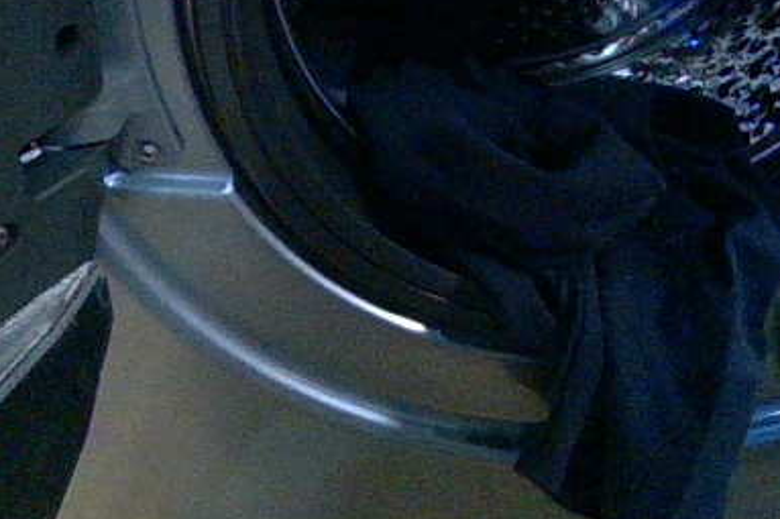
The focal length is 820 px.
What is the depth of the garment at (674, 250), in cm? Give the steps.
Physical size: about 15.3 cm
Opposite edges: (514, 340), (777, 193)
Apparent size = sqrt((777 - 514)^2 + (340 - 193)^2) = 301 px
Distance from the camera = focal length * physical size / apparent size = 820 * 15.3 / 301 = 41.7 cm
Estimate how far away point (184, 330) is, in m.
0.408
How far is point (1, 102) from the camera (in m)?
0.256
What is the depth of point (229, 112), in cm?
34.7
